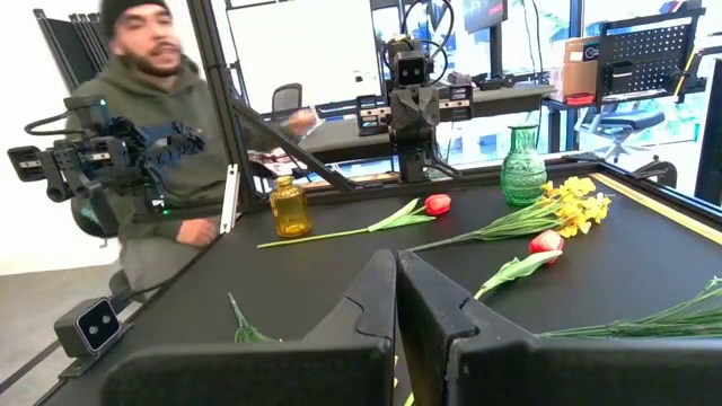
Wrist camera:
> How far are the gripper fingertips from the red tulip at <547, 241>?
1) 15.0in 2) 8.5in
1) 15.0in
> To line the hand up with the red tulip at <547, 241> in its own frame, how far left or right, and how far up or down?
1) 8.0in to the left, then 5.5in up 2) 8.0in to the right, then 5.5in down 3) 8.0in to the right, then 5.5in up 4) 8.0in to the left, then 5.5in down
2) 8.0in to the right, then 5.5in down
